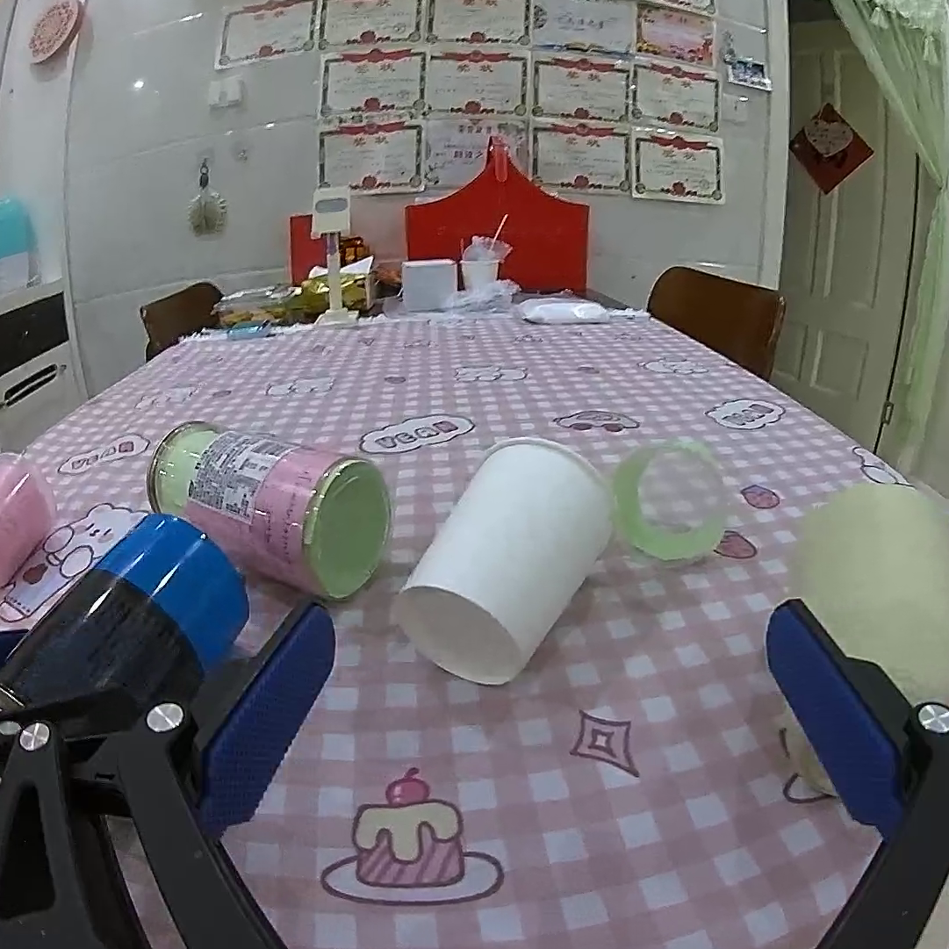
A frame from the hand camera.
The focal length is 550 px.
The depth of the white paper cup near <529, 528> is 201 millimetres.
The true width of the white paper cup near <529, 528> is 57 millimetres.
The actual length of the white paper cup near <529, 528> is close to 104 millimetres.
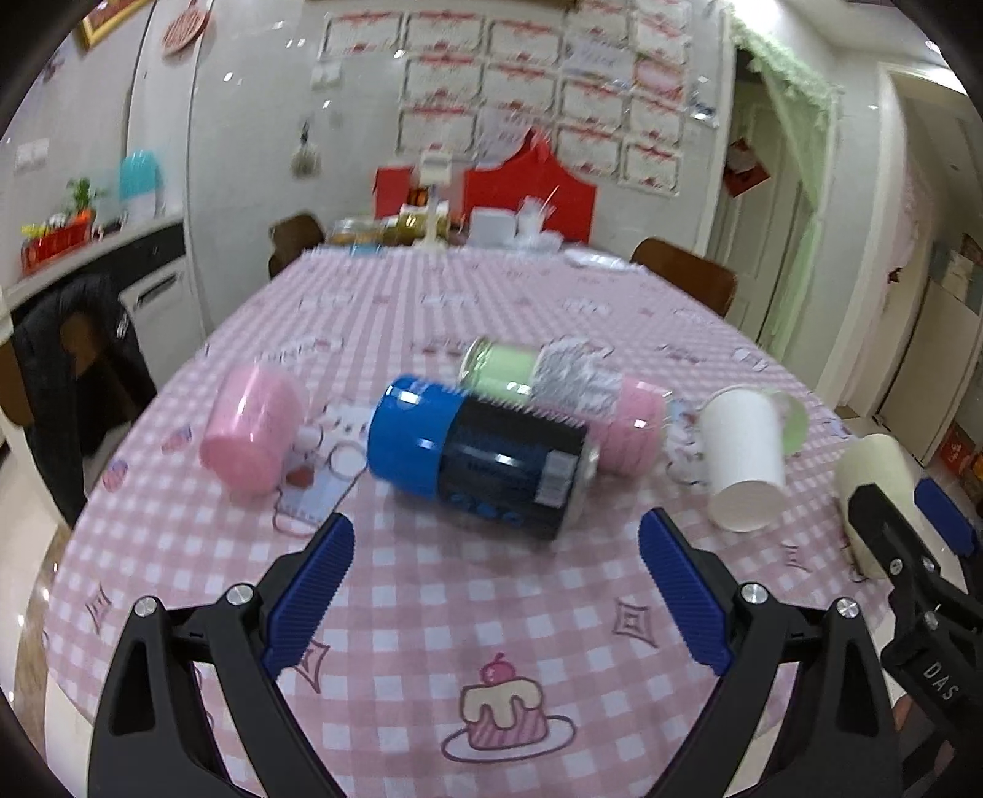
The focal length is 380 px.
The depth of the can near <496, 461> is 173 millimetres.
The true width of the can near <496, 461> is 57 millimetres.
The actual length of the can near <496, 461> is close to 110 millimetres.
